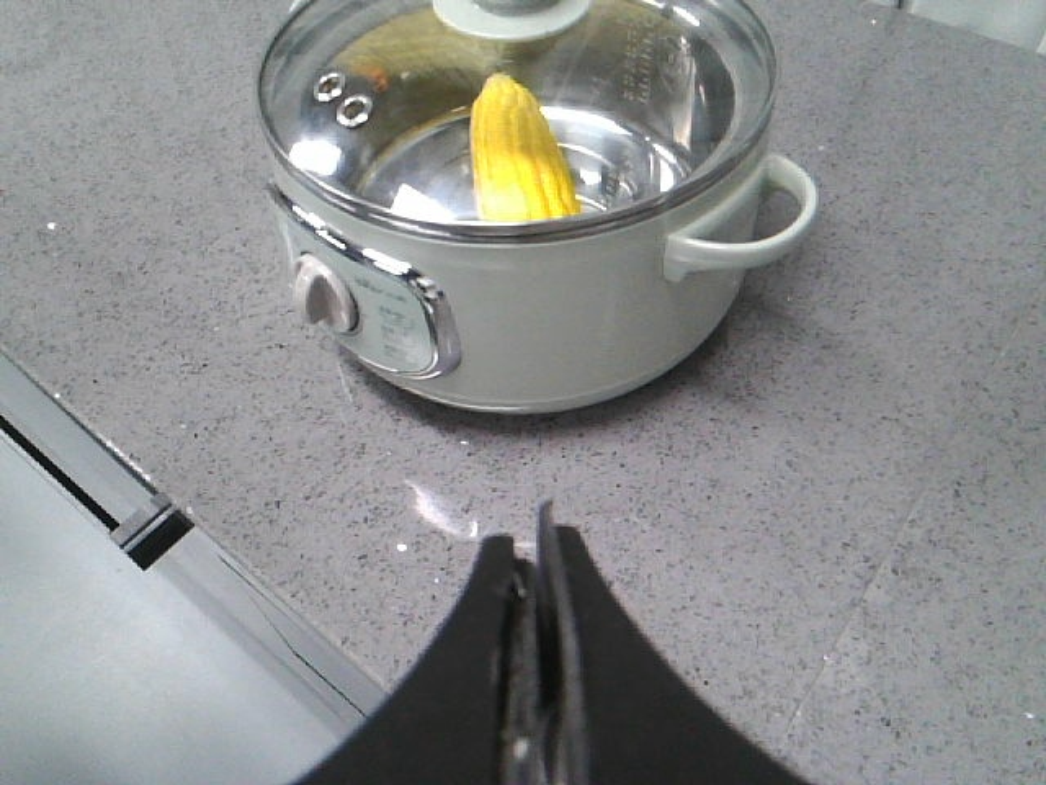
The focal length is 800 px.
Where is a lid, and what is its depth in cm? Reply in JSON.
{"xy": [651, 90], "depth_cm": 44.8}
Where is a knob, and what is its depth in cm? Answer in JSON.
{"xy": [324, 301], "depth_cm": 36.1}
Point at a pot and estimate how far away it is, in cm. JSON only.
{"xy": [549, 314], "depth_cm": 33.6}
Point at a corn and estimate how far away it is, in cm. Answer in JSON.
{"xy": [520, 172], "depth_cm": 39.8}
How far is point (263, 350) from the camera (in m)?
0.456
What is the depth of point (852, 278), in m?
0.472
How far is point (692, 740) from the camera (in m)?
0.066
